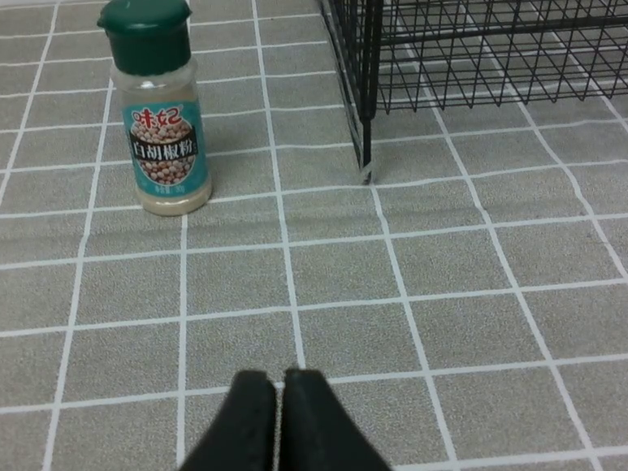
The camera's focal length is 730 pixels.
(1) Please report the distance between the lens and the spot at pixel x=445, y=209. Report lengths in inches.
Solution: I'd estimate 15 in.
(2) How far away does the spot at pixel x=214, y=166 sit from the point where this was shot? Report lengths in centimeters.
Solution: It's 40 cm away.
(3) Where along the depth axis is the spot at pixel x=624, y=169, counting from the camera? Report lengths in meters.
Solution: Estimated at 0.40 m.
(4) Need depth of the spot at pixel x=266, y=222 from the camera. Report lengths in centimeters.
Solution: About 37 cm from the camera.
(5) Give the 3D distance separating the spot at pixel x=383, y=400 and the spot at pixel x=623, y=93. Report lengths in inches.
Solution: ~11 in
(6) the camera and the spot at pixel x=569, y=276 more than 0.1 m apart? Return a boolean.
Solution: true
